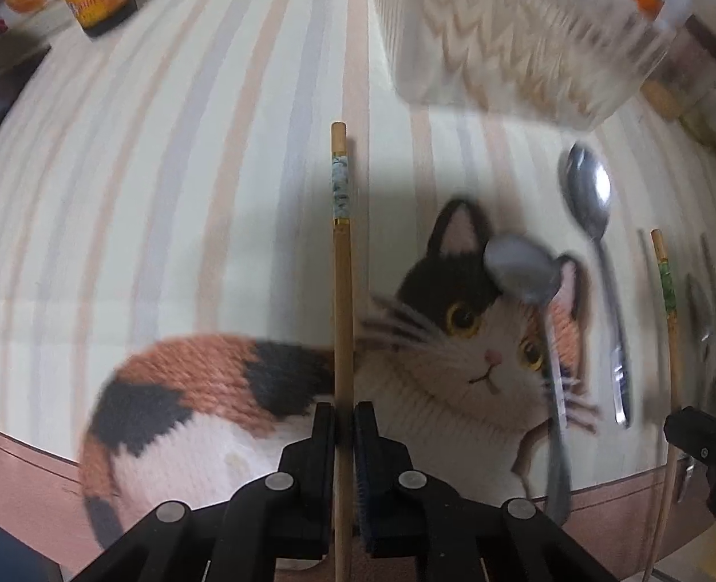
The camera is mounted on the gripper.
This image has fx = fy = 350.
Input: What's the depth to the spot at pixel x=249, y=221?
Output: 0.161 meters
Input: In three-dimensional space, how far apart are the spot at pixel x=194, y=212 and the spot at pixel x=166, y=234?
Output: 0.018 meters
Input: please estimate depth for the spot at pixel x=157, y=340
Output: 0.144 meters
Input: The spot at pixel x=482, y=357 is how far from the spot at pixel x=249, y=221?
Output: 0.126 meters
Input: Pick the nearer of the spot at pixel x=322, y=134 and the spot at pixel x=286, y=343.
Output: The spot at pixel x=286, y=343
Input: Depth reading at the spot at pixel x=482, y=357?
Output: 0.149 meters
